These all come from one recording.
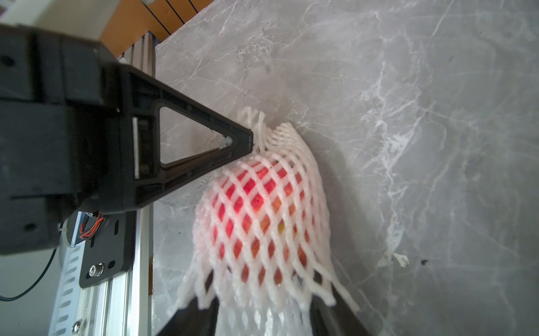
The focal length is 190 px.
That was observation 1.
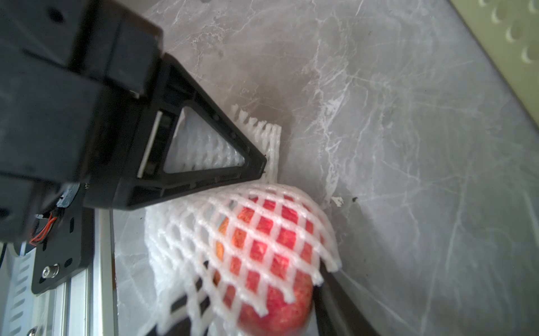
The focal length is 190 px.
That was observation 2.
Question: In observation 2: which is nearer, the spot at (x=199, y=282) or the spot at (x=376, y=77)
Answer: the spot at (x=199, y=282)

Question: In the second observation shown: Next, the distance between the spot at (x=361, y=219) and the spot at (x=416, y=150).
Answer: 5.5 cm

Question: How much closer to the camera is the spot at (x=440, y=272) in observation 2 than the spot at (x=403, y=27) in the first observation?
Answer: 6.0 cm

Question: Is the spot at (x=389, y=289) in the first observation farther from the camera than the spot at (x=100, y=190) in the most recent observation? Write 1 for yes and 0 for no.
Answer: 1

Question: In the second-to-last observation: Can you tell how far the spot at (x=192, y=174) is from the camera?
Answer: 11.4 cm

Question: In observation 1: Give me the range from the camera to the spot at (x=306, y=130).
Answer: 16.5 cm

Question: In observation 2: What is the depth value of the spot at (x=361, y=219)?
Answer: 12.0 cm

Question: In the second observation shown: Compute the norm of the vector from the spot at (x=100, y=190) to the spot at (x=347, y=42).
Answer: 19.9 cm

